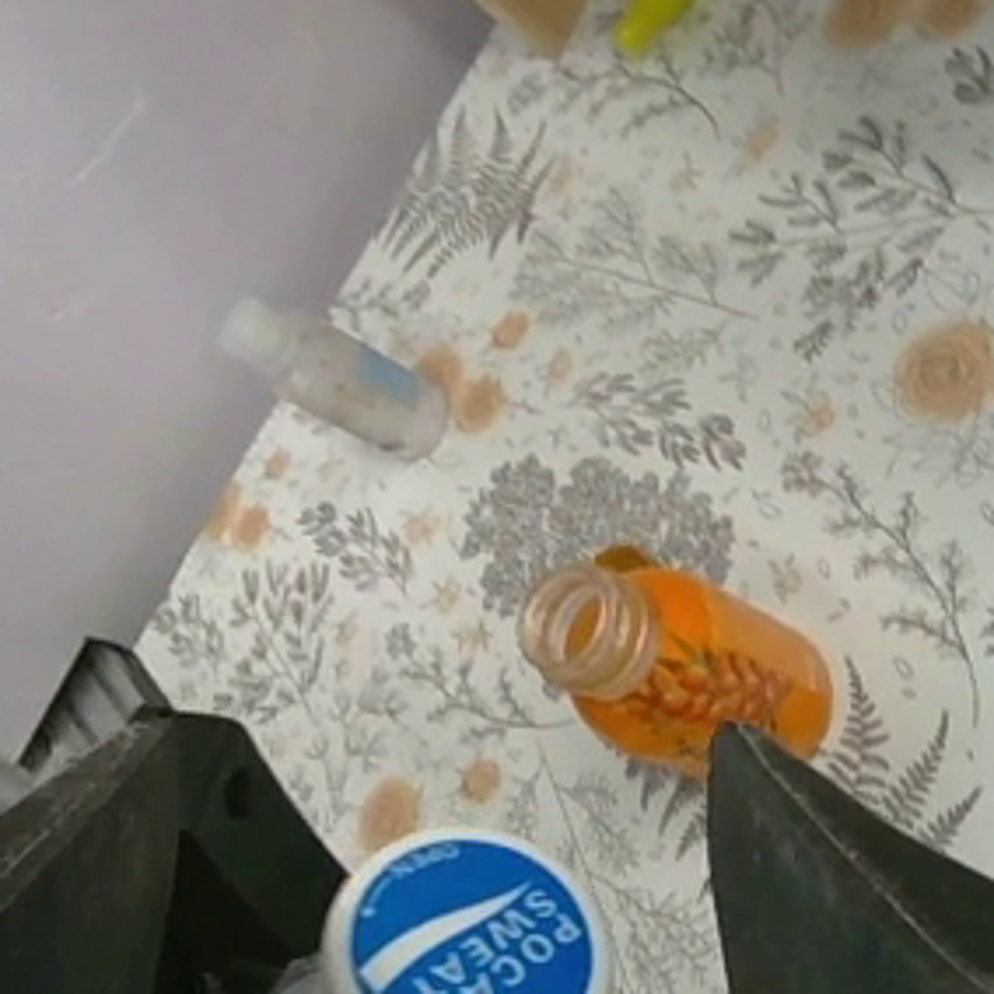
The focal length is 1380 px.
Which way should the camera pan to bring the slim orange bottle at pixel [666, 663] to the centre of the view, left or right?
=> right
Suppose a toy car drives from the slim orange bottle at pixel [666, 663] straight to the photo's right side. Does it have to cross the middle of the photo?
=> no
